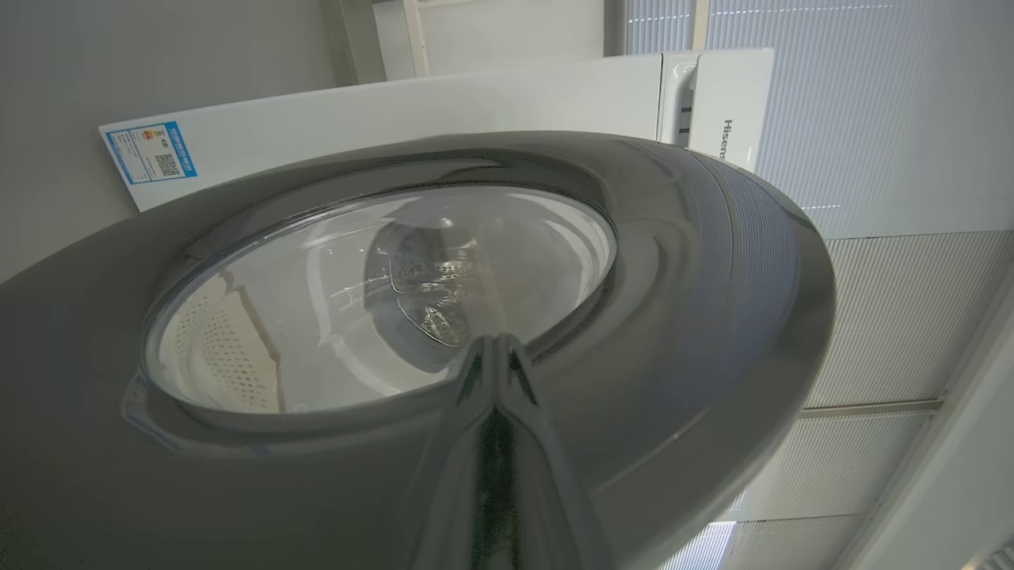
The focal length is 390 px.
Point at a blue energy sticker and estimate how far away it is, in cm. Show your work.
Location: (150, 153)
Edge pixels: (146, 126), (154, 182)
Span in the image = √((154 − 146)² + (182 − 126)²) = 57 px
Real span ≈ 7.0 cm
Distance from the camera = focal length × real span ÷ span in the image = 390 × 7.0 ÷ 57 = 47.9 cm
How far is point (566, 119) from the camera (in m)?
0.421
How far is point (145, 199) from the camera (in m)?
0.509
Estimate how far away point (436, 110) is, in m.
0.430
